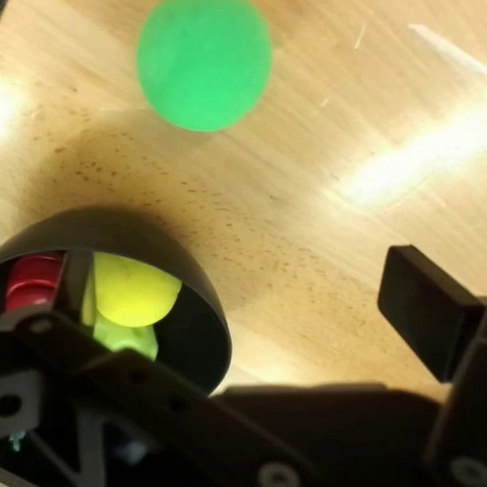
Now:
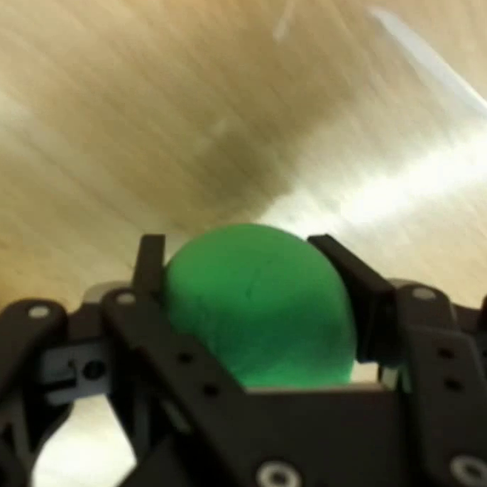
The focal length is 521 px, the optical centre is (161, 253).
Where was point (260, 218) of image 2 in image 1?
[351, 154]
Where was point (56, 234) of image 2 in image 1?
[224, 179]
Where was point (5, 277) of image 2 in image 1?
[191, 211]
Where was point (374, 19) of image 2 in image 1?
[411, 29]
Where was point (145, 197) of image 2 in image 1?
[279, 150]
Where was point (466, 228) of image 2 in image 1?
out of view
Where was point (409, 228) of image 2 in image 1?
[449, 150]
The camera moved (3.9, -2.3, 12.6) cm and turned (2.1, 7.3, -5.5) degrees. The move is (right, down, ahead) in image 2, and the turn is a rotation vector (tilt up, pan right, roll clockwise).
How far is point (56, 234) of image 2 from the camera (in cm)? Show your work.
In image 1: (224, 179)
Lens distortion: small
With the camera's turn undone = (224, 179) rotated by (-2.1, -7.3, 5.5) degrees = (163, 202)
Parallax in x = 163 - 56 = 107 px
Pixels from centre = 163 - 161 = 2 px
Depth = (focal length · move right - pixels from centre · move ahead) / parallax = (521 · 3.9 - 2 · 12.6) / 107 = (2031.9 - 25.2) / 107 = 2006.7 / 107 = 18.8 cm
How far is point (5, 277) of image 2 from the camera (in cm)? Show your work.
In image 1: (191, 211)
Lens distortion: small
With the camera's turn undone = (191, 211) rotated by (-2.1, -7.3, 5.5) degrees = (128, 230)
Parallax in x = 128 - 5 = 123 px
Pixels from centre = 128 - 161 = -33 px
Depth = (focal length · move right - pixels from centre · move ahead) / parallax = (521 · 3.9 - (-33) · 12.6) / 123 = (2031.9 - (-415.8)) / 123 = 2447.7 / 123 = 19.9 cm
